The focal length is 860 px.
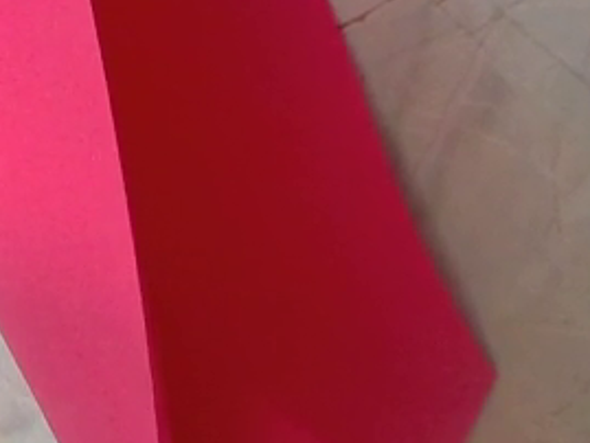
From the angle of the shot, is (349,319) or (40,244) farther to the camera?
(40,244)

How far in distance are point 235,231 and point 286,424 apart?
2.4 cm

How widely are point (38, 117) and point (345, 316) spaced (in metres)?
0.05

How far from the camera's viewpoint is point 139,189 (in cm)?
9.1

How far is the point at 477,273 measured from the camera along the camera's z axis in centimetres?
8.8

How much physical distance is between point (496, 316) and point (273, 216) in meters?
0.02

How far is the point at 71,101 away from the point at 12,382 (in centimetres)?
7.8

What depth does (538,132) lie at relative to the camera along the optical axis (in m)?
0.08

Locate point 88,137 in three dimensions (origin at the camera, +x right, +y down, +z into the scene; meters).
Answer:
(-0.026, -0.011, 0.108)

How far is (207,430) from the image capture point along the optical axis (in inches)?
3.90

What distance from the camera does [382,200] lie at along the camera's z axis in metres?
0.09

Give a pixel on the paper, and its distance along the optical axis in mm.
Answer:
(194,167), 89 mm

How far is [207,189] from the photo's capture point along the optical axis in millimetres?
90

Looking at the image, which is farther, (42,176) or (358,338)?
(42,176)

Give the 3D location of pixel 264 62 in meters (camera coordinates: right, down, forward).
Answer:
(-0.003, -0.015, 0.085)

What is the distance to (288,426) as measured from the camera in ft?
0.32

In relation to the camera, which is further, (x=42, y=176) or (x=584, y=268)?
(x=42, y=176)

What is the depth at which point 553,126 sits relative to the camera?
78 mm
